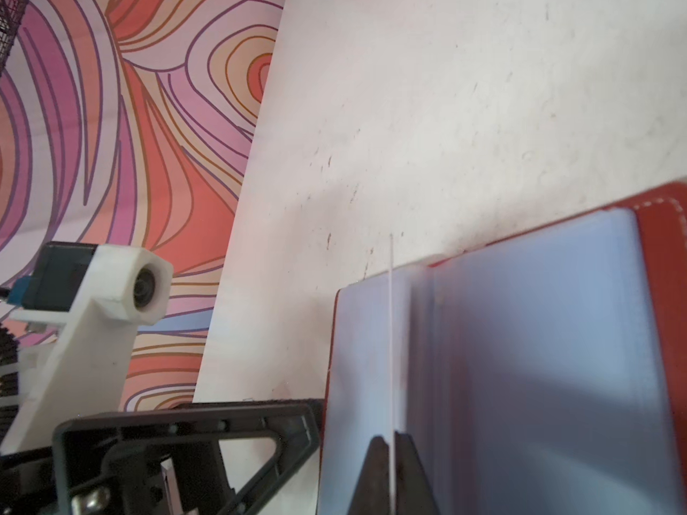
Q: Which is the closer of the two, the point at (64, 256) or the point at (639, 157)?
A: The point at (639, 157).
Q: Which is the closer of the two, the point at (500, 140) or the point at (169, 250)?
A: The point at (500, 140).
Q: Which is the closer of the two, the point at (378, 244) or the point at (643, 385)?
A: The point at (643, 385).
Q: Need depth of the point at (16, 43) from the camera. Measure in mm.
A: 487 mm.
